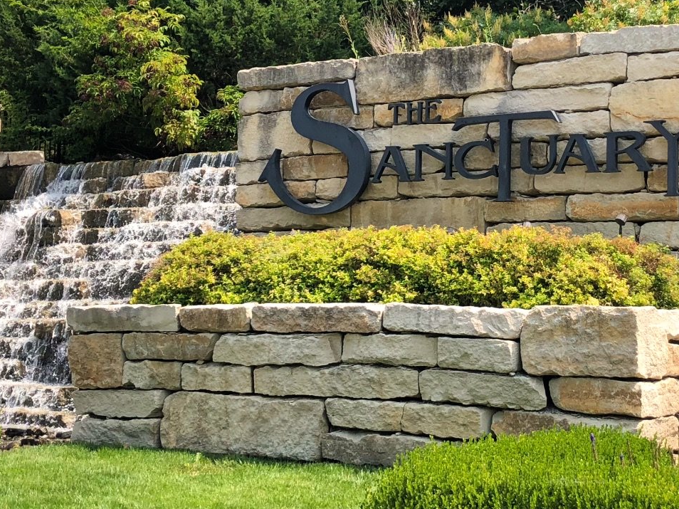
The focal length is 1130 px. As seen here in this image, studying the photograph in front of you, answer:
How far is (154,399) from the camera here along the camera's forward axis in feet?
25.5

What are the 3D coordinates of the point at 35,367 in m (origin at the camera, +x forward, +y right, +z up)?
(10.60, -2.70, -1.01)

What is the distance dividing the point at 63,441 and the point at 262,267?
2.23 meters

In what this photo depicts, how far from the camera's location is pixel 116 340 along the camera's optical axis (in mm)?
7965

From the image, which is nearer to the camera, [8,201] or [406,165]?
[406,165]

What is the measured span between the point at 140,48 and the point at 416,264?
10.8 meters

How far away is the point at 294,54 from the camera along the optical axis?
18.1m

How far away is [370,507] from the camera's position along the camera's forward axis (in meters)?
4.58

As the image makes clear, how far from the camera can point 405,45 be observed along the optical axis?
1343cm

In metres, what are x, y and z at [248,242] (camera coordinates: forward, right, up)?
(8.28, -0.65, 0.09)

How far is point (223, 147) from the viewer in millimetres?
17046

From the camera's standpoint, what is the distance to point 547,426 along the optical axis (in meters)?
6.00

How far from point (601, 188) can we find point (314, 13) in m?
10.7

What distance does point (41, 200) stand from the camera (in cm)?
1396

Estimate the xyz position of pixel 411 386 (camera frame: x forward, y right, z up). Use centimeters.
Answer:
(660, 42, -76)

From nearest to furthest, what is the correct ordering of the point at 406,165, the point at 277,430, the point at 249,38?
the point at 277,430, the point at 406,165, the point at 249,38

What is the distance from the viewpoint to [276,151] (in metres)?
10.1

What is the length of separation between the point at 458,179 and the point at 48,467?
12.2 ft

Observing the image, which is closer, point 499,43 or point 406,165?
point 406,165

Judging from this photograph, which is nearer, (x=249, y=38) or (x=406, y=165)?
(x=406, y=165)

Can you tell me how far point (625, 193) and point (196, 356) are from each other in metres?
3.19

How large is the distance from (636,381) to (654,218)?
7.67ft

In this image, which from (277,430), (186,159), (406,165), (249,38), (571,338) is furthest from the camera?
(249,38)
